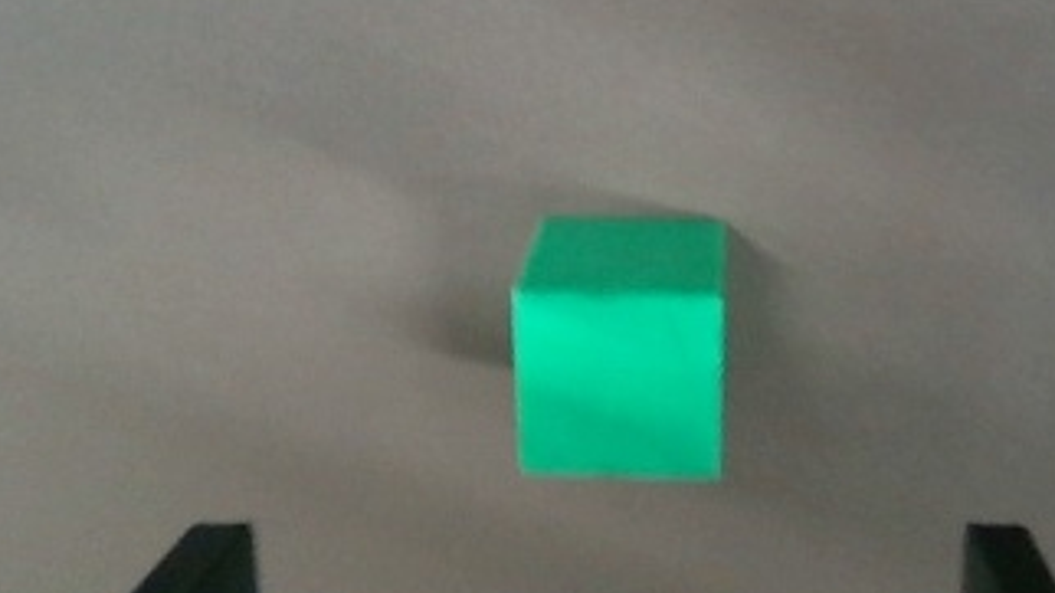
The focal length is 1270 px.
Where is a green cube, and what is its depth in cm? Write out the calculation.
Pixel: (620, 296)
Edge pixels: (516, 347), (722, 347)
Size in pixels = 722 − 516 = 206 px
Real size ≈ 3.3 cm
Distance from the camera = focal length × real size ÷ size in pixels = 1270 × 3.3 ÷ 206 = 20.3 cm
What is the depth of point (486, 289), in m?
0.248
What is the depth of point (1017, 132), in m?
0.235
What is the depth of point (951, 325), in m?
0.247
